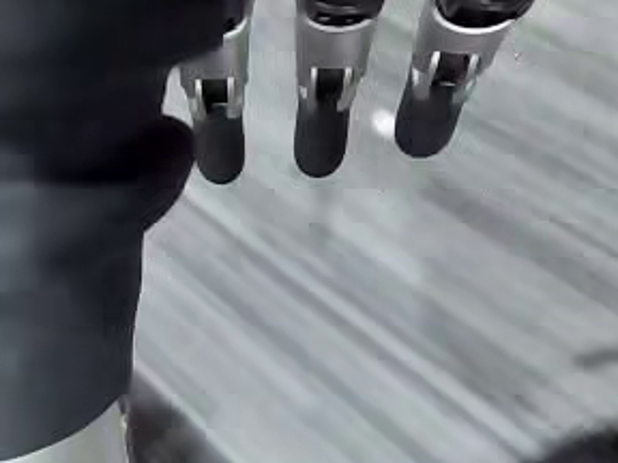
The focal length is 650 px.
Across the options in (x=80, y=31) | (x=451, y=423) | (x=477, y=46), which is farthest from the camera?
(x=451, y=423)

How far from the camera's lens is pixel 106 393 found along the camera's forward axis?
72mm

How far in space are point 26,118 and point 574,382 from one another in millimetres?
619

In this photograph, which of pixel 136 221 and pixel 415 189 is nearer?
pixel 136 221

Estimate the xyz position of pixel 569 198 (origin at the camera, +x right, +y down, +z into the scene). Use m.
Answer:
(0.237, -0.027, 0.644)

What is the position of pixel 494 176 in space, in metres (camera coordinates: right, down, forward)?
(0.175, -0.049, 0.664)

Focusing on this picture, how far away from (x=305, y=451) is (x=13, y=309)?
0.606 metres

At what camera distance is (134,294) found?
74mm

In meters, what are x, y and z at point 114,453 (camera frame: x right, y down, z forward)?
(-0.024, 0.028, 0.077)

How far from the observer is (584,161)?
0.650 metres

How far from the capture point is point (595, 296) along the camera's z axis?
615 mm

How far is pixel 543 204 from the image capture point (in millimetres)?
647

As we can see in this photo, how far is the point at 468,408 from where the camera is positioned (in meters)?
0.608

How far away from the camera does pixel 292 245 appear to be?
0.691 metres

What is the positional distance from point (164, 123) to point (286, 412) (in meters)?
0.607

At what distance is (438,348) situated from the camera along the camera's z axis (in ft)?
2.064

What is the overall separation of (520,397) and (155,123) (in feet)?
1.957

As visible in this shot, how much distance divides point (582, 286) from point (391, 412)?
205mm

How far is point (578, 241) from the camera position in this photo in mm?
632

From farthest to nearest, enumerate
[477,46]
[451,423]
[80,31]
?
[451,423]
[477,46]
[80,31]

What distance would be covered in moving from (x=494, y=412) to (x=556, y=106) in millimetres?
295

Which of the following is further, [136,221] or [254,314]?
[254,314]

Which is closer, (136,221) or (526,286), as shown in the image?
(136,221)
